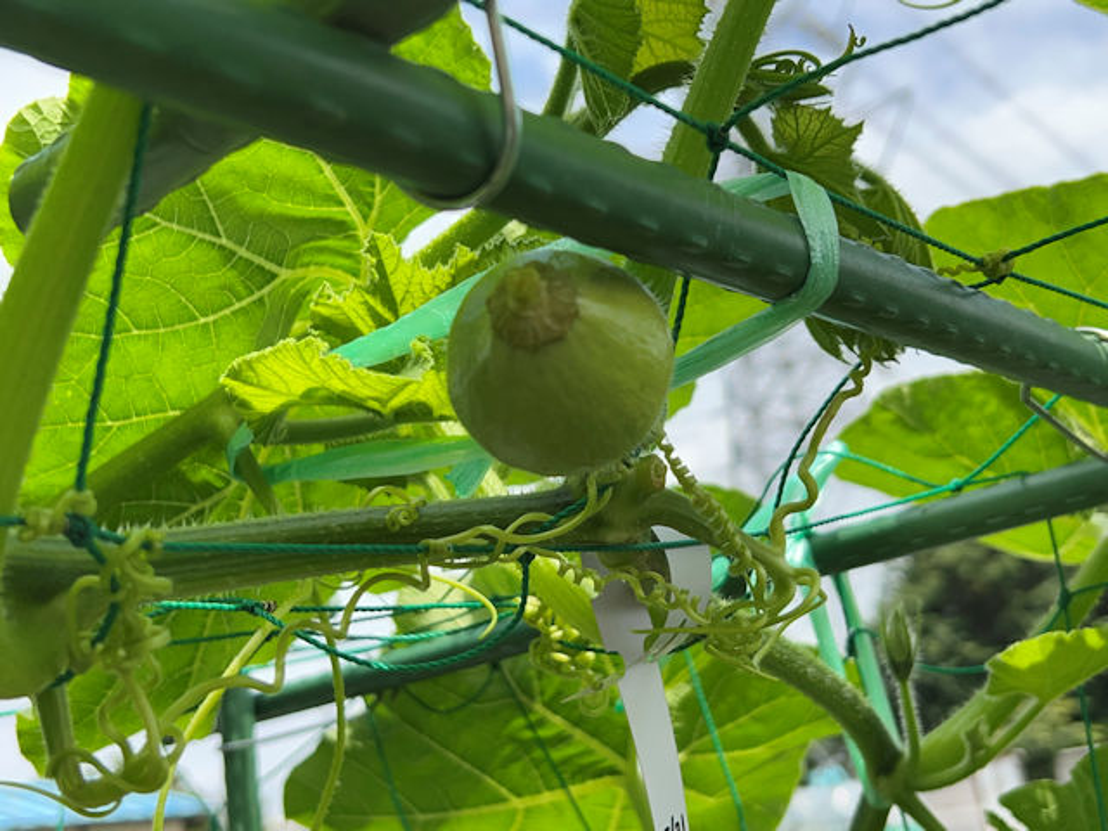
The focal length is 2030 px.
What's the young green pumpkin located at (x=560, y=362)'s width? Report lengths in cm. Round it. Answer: 6 centimeters.
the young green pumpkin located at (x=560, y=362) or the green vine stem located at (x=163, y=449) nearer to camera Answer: The young green pumpkin.
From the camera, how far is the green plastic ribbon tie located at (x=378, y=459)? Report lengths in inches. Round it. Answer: 29 inches.
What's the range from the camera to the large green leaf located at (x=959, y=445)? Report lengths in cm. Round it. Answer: 120 centimeters.
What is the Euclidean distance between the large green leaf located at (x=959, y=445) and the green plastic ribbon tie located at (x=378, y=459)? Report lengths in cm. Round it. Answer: 56 centimeters.
